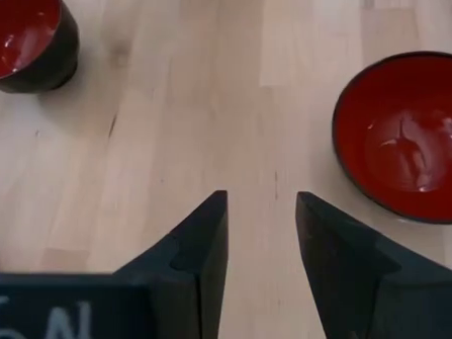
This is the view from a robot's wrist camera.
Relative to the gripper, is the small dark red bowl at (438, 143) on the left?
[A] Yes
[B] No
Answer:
B
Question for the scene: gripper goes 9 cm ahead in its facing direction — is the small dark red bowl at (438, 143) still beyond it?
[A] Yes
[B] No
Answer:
A
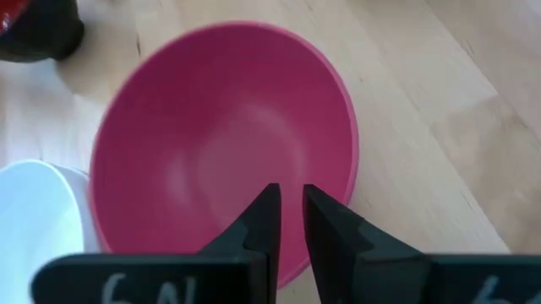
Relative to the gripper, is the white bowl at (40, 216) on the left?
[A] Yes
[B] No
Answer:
A
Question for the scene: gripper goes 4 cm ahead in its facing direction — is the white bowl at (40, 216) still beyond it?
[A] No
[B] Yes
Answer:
B
